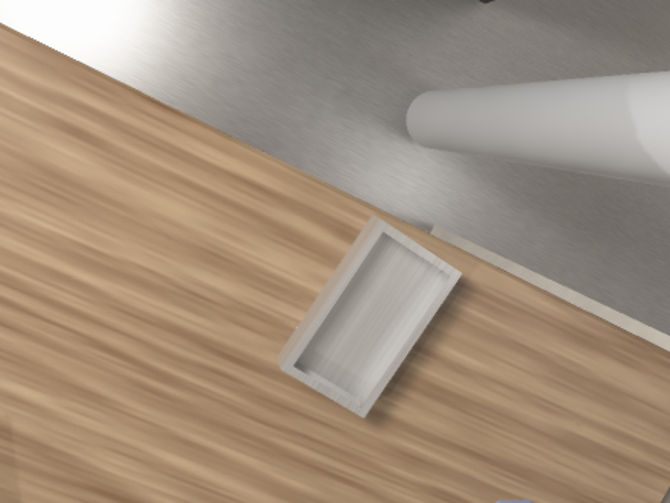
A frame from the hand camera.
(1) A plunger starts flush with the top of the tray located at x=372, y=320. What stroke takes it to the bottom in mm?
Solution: 11
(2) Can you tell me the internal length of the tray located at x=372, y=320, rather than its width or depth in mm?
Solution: 75
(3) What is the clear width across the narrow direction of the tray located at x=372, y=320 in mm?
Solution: 40
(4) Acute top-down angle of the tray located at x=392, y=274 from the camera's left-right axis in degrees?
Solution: 56
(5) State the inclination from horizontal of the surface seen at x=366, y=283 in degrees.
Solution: 0
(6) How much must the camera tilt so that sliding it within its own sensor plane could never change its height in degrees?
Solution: 16
